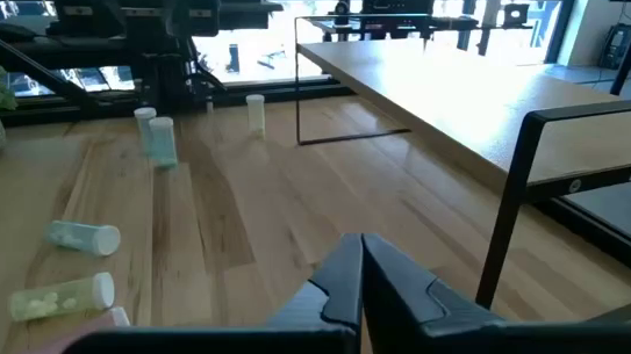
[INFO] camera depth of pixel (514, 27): 2.700 meters
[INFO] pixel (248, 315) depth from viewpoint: 0.291 meters
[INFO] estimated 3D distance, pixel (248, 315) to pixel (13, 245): 0.247 meters
